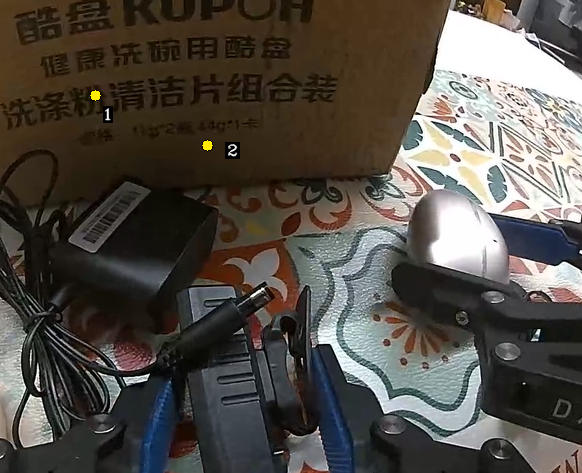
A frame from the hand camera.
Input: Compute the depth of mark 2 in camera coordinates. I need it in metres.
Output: Approximately 0.151 metres.
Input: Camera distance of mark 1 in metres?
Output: Approximately 0.116 metres.
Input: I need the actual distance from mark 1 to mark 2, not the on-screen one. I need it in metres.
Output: Approximately 0.051 metres.
